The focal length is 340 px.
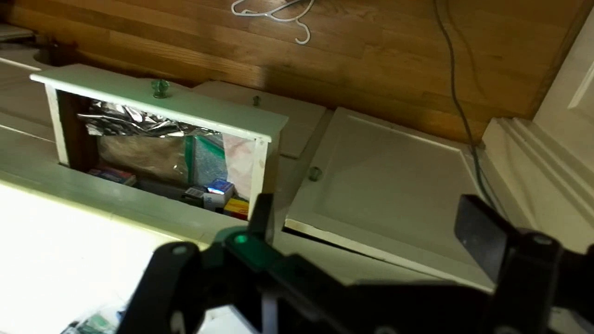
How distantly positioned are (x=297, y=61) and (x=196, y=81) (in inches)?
16.49

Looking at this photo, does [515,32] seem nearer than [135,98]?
No

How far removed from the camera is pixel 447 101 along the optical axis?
3.800 ft

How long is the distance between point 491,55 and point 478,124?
0.23 metres

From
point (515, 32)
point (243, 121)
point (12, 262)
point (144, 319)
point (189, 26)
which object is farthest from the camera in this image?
point (189, 26)

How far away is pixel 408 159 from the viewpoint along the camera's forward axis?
38.60 inches

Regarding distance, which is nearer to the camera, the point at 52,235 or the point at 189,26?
the point at 52,235

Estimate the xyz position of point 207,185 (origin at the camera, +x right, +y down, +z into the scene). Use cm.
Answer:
(-19.7, 3.8, 72.5)

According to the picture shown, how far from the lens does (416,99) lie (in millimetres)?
1179

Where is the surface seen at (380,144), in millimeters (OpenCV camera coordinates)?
(247, -74, 1037)

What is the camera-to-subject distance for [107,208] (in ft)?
1.89

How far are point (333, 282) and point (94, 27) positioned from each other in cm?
161.5

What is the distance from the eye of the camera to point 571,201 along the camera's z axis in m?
0.69

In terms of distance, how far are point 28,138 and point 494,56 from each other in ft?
4.20

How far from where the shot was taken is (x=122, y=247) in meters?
0.59

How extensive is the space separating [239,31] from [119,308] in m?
0.95

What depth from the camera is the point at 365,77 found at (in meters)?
1.19

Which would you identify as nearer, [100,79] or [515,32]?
[100,79]

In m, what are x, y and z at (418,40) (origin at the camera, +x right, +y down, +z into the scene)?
(0.383, -0.414, 1.100)

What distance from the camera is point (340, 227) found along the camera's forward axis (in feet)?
2.05

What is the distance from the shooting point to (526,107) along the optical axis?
1.11 m

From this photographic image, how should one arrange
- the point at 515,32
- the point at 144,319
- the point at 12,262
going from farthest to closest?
the point at 515,32, the point at 12,262, the point at 144,319

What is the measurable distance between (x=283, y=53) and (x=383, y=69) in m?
0.36
